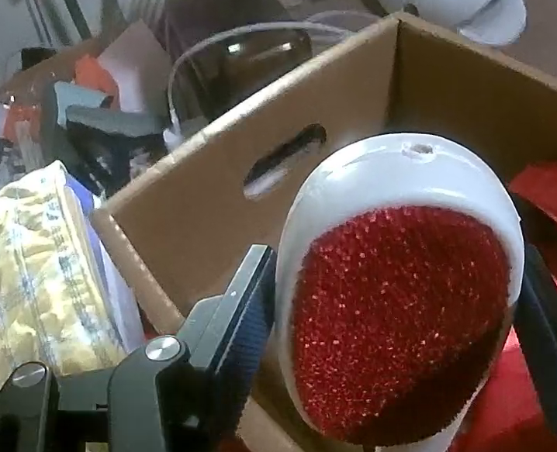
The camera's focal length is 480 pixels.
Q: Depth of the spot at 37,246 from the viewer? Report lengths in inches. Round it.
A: It's 11 inches away.
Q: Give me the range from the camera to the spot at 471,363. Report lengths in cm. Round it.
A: The spot at 471,363 sits about 10 centimeters away.
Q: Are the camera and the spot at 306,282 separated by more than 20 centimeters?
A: No
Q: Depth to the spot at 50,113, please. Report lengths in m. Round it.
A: 0.61 meters.
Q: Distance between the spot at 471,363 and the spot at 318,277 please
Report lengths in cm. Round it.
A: Looks like 4 centimeters.
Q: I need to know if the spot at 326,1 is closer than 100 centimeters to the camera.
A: Yes
